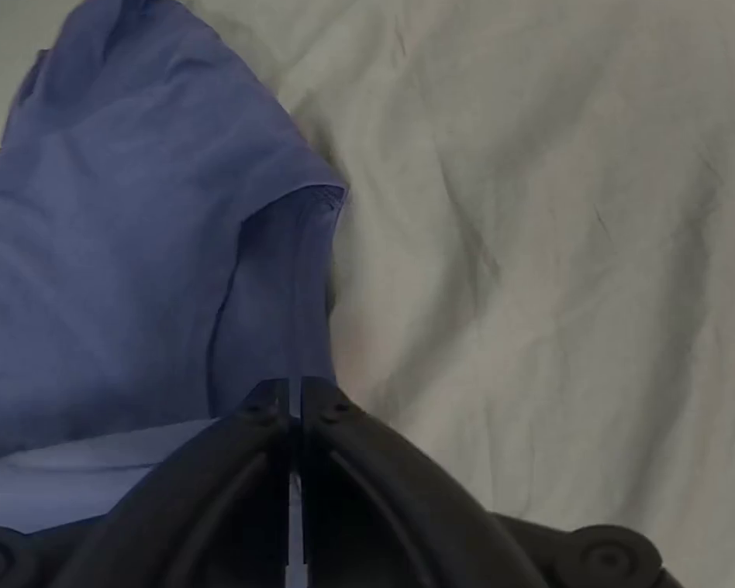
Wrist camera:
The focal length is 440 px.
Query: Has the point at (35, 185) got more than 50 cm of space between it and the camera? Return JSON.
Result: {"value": false}
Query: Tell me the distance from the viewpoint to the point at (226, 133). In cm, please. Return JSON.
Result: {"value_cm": 21.5}
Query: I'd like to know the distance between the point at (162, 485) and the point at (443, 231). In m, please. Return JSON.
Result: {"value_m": 0.148}
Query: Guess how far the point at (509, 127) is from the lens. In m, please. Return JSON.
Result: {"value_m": 0.190}
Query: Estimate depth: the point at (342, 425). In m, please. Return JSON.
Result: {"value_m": 0.090}
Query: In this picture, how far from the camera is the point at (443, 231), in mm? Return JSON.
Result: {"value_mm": 184}
